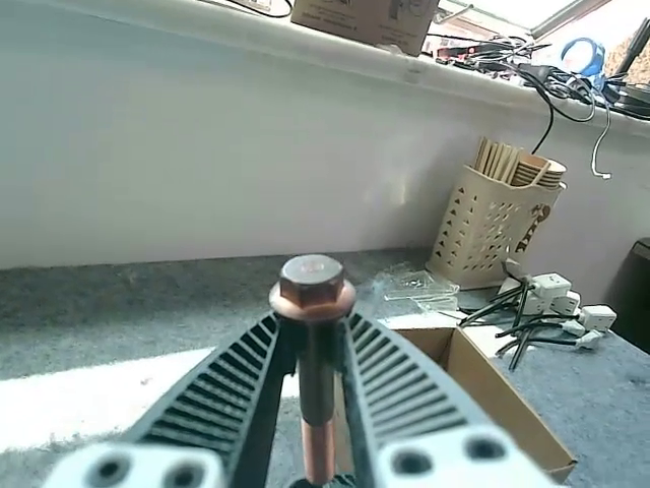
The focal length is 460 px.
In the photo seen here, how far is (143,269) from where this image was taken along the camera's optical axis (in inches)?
19.17

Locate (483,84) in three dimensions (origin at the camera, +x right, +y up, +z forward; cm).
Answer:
(20.8, 20.8, 60.0)

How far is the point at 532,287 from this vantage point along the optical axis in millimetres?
609

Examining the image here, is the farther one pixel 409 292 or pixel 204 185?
pixel 409 292

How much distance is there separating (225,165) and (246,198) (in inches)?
1.93

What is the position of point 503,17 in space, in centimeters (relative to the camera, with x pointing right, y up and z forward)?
(55.0, 69.7, 141.6)

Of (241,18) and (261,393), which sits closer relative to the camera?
(261,393)

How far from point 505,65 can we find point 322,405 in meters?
0.700

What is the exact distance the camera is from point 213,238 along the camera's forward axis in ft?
1.738

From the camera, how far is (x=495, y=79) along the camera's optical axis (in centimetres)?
61.0

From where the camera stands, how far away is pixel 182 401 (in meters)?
0.093

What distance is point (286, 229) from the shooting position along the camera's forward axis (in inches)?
22.74

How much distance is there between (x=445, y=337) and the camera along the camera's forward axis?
17.55 inches

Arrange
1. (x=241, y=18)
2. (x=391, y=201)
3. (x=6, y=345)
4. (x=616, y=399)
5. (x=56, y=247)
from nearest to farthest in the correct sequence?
1. (x=6, y=345)
2. (x=241, y=18)
3. (x=56, y=247)
4. (x=616, y=399)
5. (x=391, y=201)

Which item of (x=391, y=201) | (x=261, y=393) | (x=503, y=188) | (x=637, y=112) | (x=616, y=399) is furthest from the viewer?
(x=637, y=112)

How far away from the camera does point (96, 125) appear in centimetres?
41.2

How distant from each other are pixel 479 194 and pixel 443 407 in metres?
0.534

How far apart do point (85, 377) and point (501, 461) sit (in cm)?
34.7

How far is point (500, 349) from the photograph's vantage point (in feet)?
1.695

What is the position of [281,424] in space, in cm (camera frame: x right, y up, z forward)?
(-3.3, -13.7, 35.0)

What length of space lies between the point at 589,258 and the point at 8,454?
1039mm

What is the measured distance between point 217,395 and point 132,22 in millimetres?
378

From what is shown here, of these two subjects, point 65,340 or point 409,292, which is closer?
point 65,340
